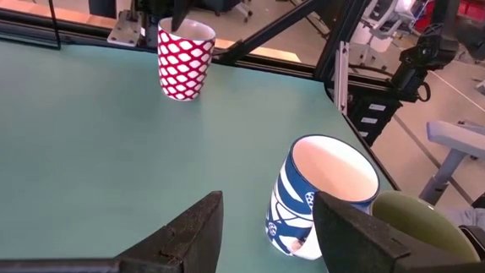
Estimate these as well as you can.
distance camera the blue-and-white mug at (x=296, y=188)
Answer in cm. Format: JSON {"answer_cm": 22.7}
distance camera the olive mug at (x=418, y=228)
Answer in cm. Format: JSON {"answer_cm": 26.1}
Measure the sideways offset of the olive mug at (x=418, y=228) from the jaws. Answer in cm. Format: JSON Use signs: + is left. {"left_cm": -15.7}
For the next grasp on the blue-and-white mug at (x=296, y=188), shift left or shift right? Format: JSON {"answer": "right"}
